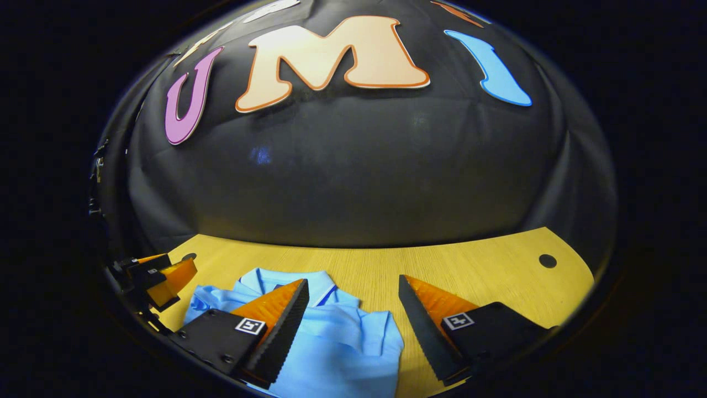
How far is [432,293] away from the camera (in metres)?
0.102

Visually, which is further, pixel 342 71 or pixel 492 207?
pixel 492 207

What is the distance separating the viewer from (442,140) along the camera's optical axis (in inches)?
9.90

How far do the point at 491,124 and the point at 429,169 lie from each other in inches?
7.20

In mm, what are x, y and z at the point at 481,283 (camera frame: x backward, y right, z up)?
(-199, 203, -145)

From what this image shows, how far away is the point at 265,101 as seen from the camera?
237 mm

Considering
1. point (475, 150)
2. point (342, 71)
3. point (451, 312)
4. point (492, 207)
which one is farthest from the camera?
point (492, 207)

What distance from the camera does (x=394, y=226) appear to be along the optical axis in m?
0.320

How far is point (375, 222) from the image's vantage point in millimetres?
320

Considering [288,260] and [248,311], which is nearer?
[248,311]

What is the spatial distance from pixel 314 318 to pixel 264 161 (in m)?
0.297

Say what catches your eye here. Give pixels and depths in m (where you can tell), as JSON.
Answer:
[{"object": "light blue shirt", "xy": [331, 338]}, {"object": "wooden table", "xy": [470, 265], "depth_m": 0.248}]

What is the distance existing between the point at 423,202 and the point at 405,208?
0.035m

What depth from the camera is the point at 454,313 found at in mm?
71

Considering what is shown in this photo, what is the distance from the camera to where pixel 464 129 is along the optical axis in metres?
0.240

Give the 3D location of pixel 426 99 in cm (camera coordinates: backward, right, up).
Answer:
(-22.9, 12.2, 19.9)

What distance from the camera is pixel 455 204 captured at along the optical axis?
29.3 centimetres

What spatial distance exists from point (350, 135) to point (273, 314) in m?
0.274
